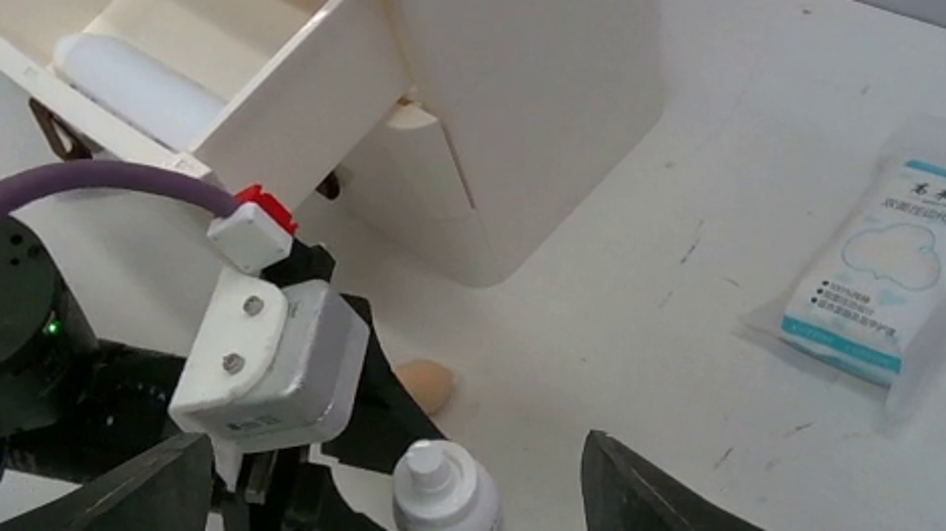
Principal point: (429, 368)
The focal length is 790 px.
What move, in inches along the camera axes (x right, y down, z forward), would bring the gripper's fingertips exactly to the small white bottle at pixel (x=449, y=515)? (0.6, 1.6, 6.3)
